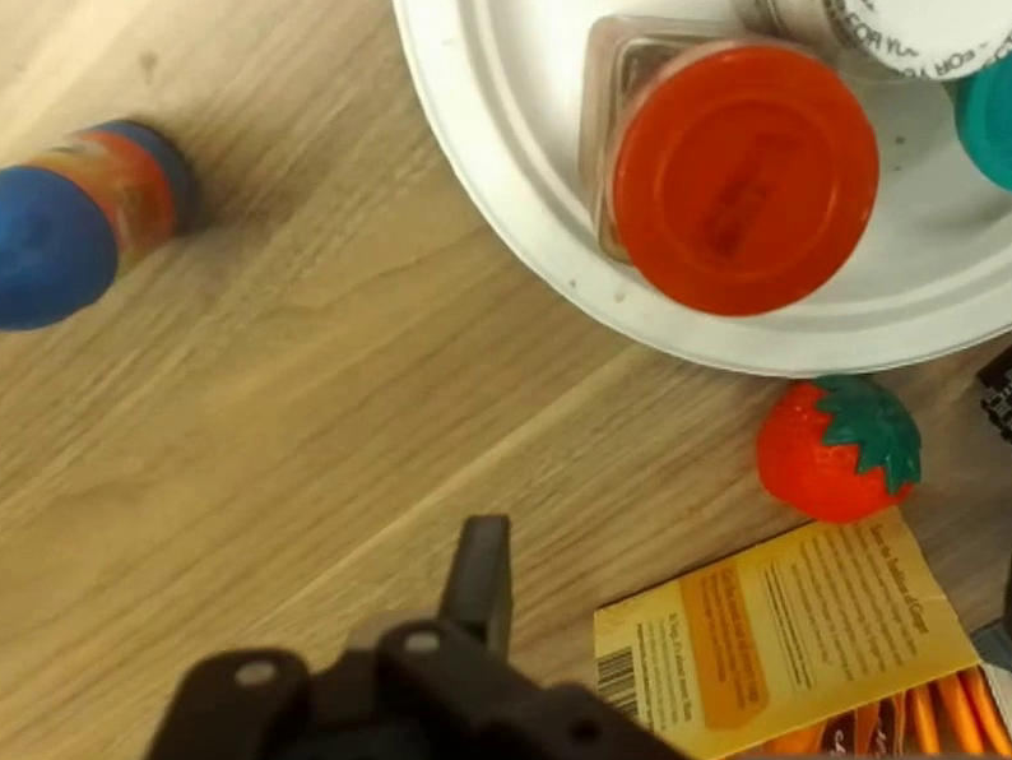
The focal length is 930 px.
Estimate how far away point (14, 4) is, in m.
0.236
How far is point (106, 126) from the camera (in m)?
0.243
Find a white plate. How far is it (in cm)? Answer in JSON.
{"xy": [975, 254], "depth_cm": 25.9}
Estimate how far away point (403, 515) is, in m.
0.313
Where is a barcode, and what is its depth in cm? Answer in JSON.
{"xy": [625, 679], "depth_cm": 29.7}
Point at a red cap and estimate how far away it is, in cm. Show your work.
Pixel: (743, 188)
Edge pixels: (622, 241), (866, 119)
Size in pixels = √((866 − 622)² + (241 − 119)²) = 273 px
Actual size ≈ 4.3 cm
Distance = focal length × actual size ÷ size in pixels = 930 × 4.3 ÷ 273 = 14.6 cm
